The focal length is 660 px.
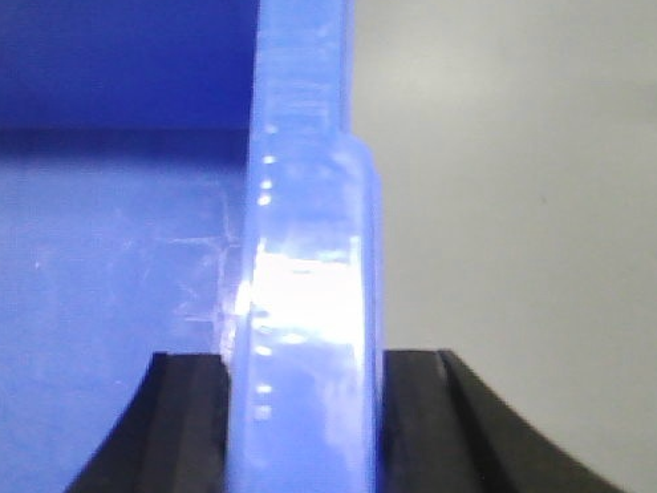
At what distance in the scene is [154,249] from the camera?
0.929 feet

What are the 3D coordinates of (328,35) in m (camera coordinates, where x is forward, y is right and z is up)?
(0.126, 0.000, 0.041)

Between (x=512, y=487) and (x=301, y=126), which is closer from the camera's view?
(x=512, y=487)

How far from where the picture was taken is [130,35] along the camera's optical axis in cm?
24.1

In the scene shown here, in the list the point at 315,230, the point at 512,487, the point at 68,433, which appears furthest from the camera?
the point at 68,433

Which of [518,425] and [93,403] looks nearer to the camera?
[518,425]

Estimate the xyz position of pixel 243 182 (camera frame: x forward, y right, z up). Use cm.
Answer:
(29.2, -3.8, 2.9)

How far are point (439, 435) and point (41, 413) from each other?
0.724ft

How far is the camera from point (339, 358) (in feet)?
0.319

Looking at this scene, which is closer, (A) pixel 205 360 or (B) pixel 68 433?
(A) pixel 205 360

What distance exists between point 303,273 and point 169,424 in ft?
0.097

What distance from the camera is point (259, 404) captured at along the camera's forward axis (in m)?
0.091

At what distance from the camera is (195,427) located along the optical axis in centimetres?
9.1

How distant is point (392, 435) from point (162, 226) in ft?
0.691

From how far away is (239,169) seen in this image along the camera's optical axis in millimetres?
295

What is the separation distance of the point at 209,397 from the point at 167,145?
22.3cm

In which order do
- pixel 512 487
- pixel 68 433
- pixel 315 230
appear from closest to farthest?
1. pixel 512 487
2. pixel 315 230
3. pixel 68 433

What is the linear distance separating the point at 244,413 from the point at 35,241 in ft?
0.758

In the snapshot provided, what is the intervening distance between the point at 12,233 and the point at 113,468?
237 mm

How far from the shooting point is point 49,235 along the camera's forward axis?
287 mm

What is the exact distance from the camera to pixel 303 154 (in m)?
0.110

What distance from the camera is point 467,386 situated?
0.334 ft

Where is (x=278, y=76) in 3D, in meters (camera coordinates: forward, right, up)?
(0.121, -0.009, 0.032)
